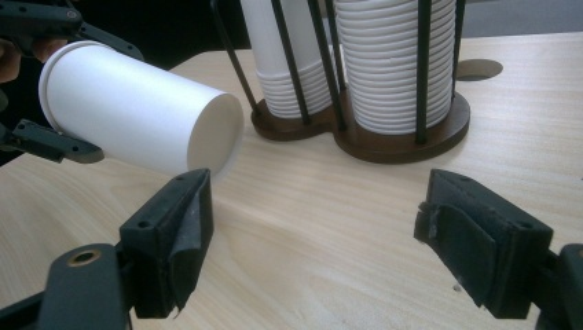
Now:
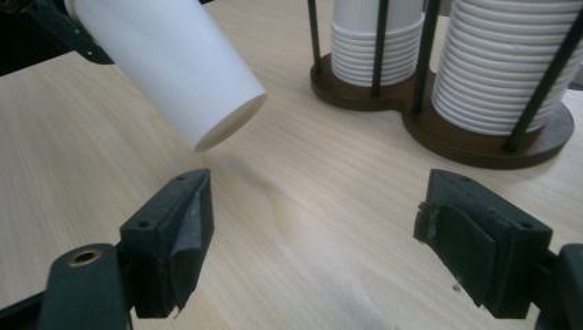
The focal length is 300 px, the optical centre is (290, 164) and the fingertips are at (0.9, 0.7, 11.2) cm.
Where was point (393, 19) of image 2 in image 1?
[301, 58]
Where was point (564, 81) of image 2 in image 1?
[439, 80]
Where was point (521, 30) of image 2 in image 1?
[389, 47]
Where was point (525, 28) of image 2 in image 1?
[390, 45]
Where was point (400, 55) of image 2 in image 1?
[317, 86]
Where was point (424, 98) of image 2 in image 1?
[344, 116]
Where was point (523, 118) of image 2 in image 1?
[419, 116]
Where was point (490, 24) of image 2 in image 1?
[366, 47]
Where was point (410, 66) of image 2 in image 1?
[331, 92]
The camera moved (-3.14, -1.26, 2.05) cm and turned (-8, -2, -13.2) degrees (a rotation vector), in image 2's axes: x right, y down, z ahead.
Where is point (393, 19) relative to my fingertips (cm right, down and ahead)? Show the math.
Same point in image 1: (301, 58)
Lens distortion: small
Without the rotation = (301, 58) rotated by (8, 2, 13.2) degrees = (343, 15)
Shift in x = 343 - 393 = -50 px
Pixels from centre = 343 - 290 = 53 px
Depth = (focal length · move right - pixels from centre · move ahead) / shift = (300 · (-3.14) - 53 · 2.05) / (-50) = (-942 - 108.65) / (-50) = -1050.65 / (-50) = 21.0 cm
Right of the camera = (x - centre x) · depth / focal length = (393 - 290) · 21.0 / 300 = 7.2 cm
Down from the camera = (y - centre y) · depth / focal length = (19 - 164) · 21.0 / 300 = -10.2 cm
From the fingertips = (right, down, depth) - fingertips = (7.2, -10.2, 21.0) - (0.9, 0.7, 11.2) = (6.3, -10.9, 9.8) cm
Between the fingers? no
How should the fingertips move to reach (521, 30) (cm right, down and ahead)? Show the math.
Same point in image 1: (389, 47)
Lens distortion: small
Without the rotation = (389, 47) rotated by (8, 2, 13.2) degrees = (438, 24)
Shift in x = 438 - 521 = -83 px
Pixels from centre = 438 - 290 = 148 px
Depth = (focal length · move right - pixels from centre · move ahead) / shift = (300 · (-3.14) - 148 · 2.05) / (-83) = (-942 - 303.4) / (-83) = -1245.4 / (-83) = 15.0 cm
Right of the camera = (x - centre x) · depth / focal length = (521 - 290) · 15.0 / 300 = 11.6 cm
Down from the camera = (y - centre y) · depth / focal length = (30 - 164) · 15.0 / 300 = -6.7 cm
From the fingertips = (right, down, depth) - fingertips = (11.6, -6.7, 15.0) - (0.9, 0.7, 11.2) = (10.7, -7.4, 3.8) cm
Between the fingers? no
